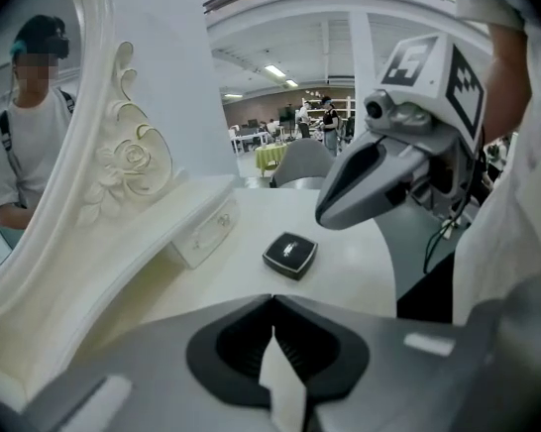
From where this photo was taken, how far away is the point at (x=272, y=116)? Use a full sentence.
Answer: The z-distance from the camera to the point at (x=272, y=116) is 471.5 centimetres.
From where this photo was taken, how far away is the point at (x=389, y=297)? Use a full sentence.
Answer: The z-distance from the camera to the point at (x=389, y=297) is 14.5 centimetres.
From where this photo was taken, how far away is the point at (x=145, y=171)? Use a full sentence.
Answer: The z-distance from the camera to the point at (x=145, y=171) is 22.4 centimetres.
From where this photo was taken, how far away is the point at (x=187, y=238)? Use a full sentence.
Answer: The z-distance from the camera to the point at (x=187, y=238) is 20.8 centimetres.
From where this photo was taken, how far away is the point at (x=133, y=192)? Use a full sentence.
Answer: The z-distance from the camera to the point at (x=133, y=192) is 21.2 centimetres.
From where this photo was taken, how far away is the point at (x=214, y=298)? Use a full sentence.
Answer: The z-distance from the camera to the point at (x=214, y=298) is 18.4 centimetres.
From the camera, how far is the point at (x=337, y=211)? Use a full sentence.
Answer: From the lens, the point at (x=337, y=211) is about 12.0 centimetres away.
